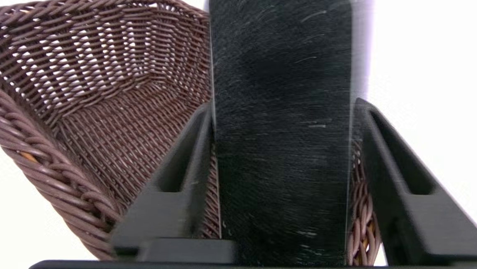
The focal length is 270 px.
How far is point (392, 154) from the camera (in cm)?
9.5
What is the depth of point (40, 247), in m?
0.181
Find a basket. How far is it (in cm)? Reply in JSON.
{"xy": [95, 94], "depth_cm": 27.1}
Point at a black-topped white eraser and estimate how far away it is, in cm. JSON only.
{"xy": [283, 106], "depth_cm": 9.0}
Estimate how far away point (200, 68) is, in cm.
29.6
